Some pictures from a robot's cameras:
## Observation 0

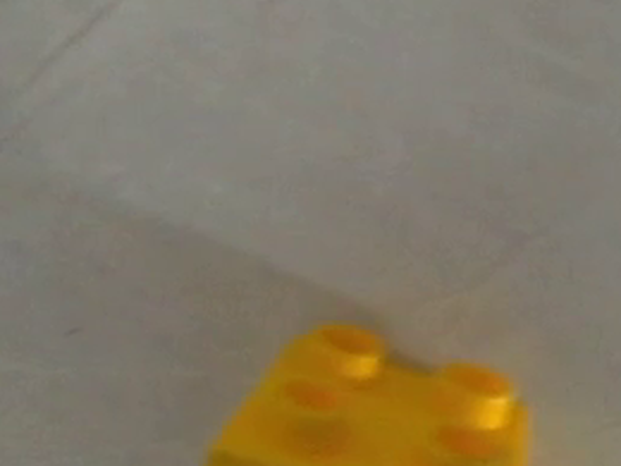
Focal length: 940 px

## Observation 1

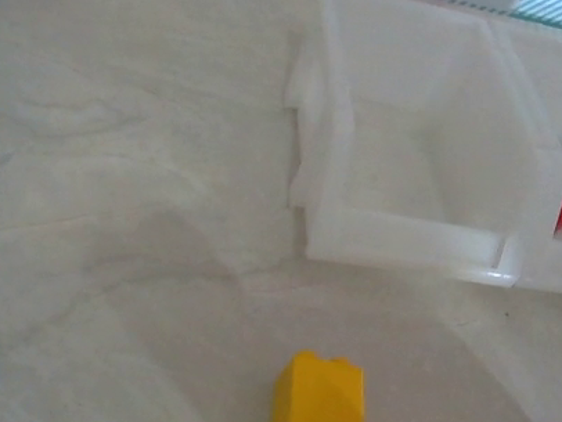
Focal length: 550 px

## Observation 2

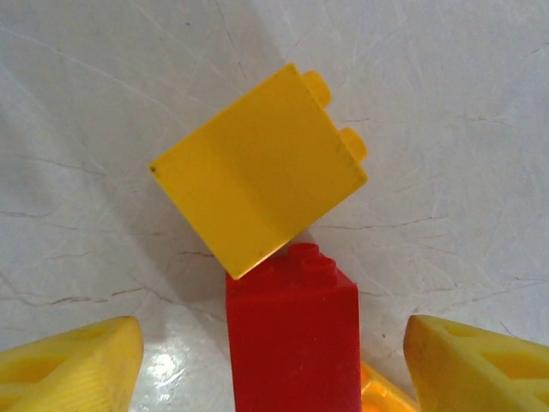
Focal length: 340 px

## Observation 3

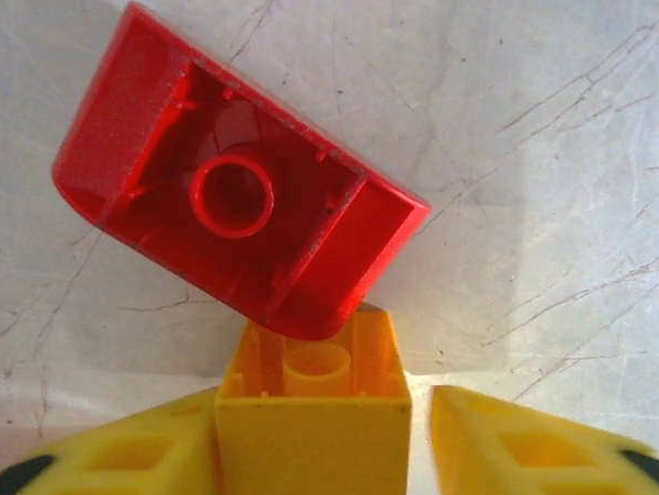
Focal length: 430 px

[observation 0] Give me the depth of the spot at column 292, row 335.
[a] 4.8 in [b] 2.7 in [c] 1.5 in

a

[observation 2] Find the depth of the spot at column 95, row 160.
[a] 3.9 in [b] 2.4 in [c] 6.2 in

a

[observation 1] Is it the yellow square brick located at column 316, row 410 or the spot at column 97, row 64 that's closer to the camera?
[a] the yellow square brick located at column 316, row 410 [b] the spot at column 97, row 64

a

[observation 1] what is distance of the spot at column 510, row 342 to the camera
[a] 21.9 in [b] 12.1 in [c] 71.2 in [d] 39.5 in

b

